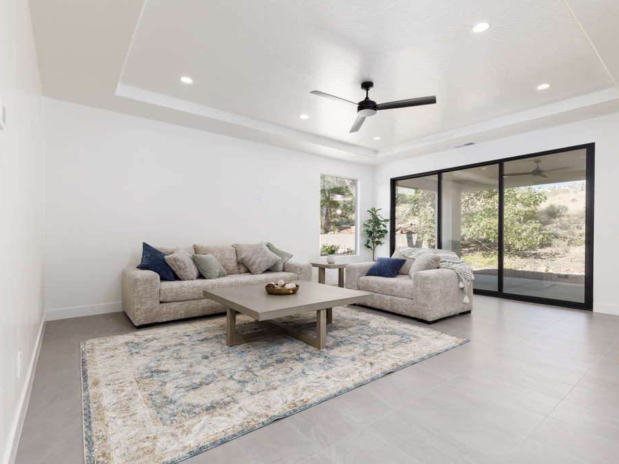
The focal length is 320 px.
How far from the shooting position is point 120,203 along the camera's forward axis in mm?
4343

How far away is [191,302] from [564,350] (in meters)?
3.86

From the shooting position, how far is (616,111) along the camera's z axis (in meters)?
4.06

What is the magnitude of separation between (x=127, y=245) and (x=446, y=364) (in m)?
4.10

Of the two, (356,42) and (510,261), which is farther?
(510,261)

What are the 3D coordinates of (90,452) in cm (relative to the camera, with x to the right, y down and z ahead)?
(-105, 106, 156)

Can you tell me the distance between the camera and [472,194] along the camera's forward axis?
575 centimetres

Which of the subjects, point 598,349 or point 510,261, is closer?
point 598,349

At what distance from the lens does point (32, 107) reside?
9.12 feet

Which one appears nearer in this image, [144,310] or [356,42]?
[356,42]

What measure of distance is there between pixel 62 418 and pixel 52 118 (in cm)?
358

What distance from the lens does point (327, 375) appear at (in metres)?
2.36

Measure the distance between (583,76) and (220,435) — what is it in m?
4.76

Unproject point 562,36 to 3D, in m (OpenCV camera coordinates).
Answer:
(2.21, -1.71, 2.72)

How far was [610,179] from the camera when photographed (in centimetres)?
417

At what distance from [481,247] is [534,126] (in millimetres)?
2091

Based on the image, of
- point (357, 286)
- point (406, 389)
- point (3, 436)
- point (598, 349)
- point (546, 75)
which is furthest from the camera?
point (357, 286)

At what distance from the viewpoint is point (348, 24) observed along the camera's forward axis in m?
2.65

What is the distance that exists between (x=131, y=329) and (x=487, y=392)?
3.42 metres

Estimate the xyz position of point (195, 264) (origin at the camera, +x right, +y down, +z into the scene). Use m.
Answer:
(-1.54, 0.44, 4.35)

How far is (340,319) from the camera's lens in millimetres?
3880

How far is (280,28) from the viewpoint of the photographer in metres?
2.75

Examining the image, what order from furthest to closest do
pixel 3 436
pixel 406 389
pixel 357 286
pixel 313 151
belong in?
1. pixel 313 151
2. pixel 357 286
3. pixel 406 389
4. pixel 3 436
